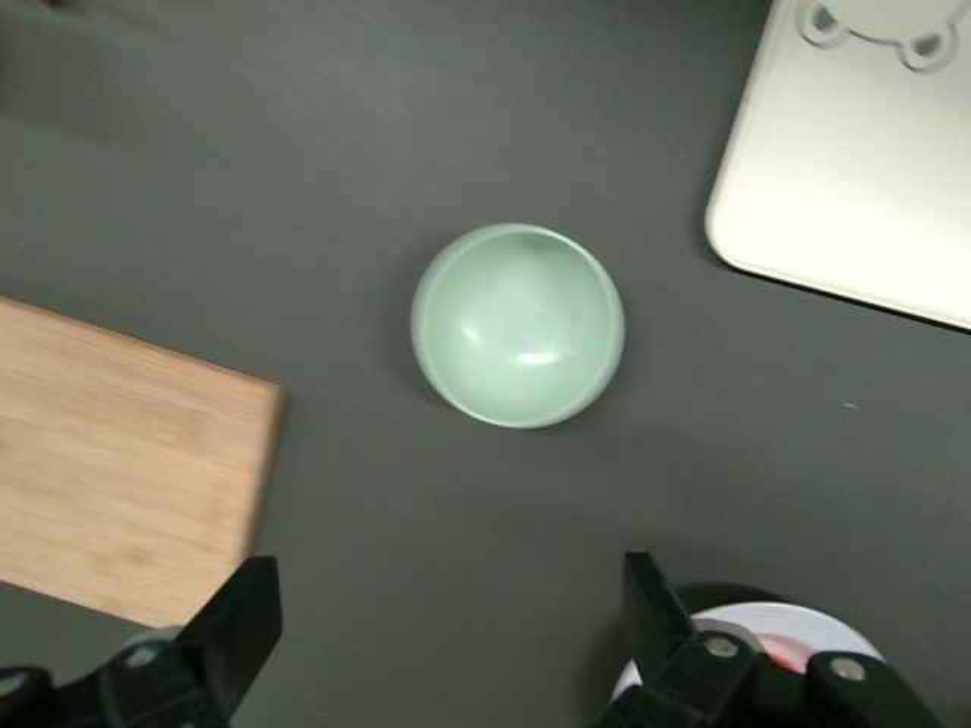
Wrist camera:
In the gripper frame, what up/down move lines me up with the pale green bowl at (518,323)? The up/down offset of the pale green bowl at (518,323) from the tool axis, in the gripper's frame, is 7.2 cm up.
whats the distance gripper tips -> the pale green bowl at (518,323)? Around 29.2 cm to the pale green bowl at (518,323).
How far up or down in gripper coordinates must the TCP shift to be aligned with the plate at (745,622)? The up/down move of the end effector in its own frame that lines it up with the plate at (745,622) is 15.7 cm down.
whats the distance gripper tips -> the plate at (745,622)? Around 37.7 cm to the plate at (745,622).
